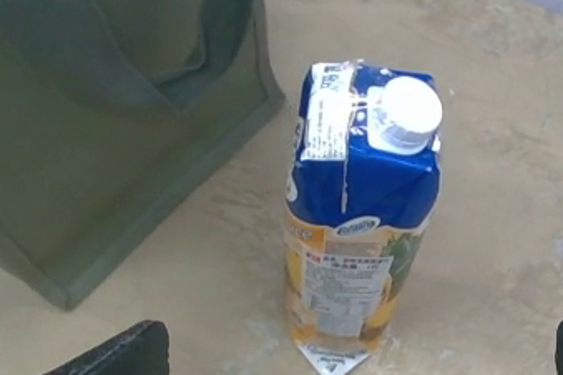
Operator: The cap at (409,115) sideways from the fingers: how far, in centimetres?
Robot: Roughly 2.0 cm right for the cap at (409,115).
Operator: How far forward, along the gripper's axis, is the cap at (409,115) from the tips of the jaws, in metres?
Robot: It's 0.145 m.
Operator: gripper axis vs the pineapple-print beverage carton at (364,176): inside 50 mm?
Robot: Nope.
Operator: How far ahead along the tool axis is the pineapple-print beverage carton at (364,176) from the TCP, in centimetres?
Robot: Roughly 12.9 cm.
